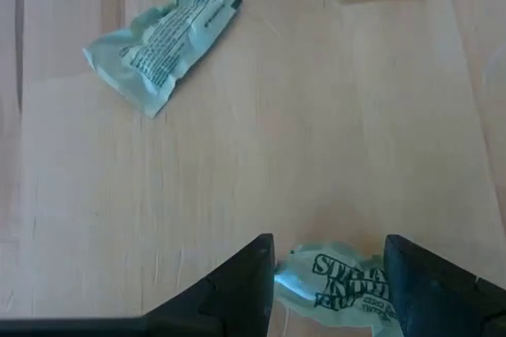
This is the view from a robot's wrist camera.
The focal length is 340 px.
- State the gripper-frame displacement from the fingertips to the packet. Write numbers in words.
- right: zero centimetres; down: one centimetre; back: one centimetre
